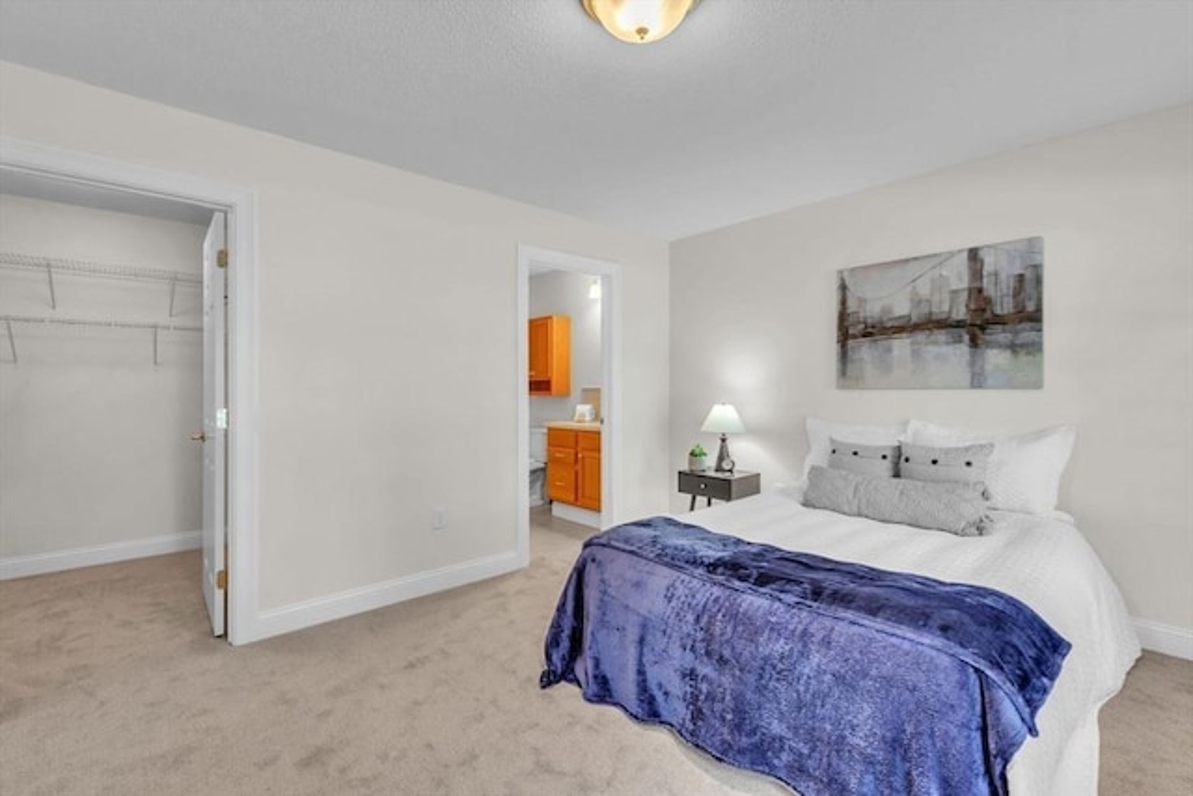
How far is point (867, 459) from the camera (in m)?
2.881
